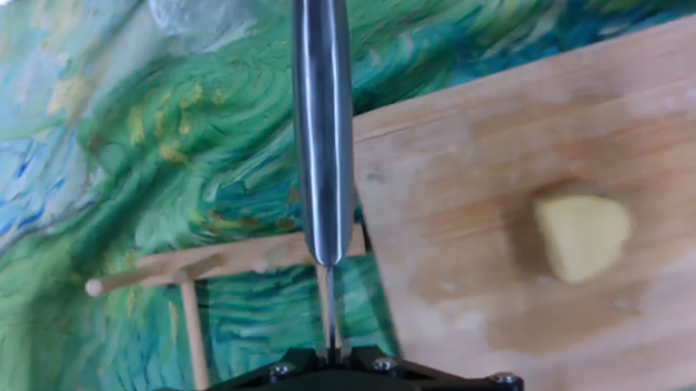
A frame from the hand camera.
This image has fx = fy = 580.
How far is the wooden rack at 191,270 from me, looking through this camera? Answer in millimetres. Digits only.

396

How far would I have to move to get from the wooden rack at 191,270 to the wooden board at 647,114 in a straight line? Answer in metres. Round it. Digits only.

0.32

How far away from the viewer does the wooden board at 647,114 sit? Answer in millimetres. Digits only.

390

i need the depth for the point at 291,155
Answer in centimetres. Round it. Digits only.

41

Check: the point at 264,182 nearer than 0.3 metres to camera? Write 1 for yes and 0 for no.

0

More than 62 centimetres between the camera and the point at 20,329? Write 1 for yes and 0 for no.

0

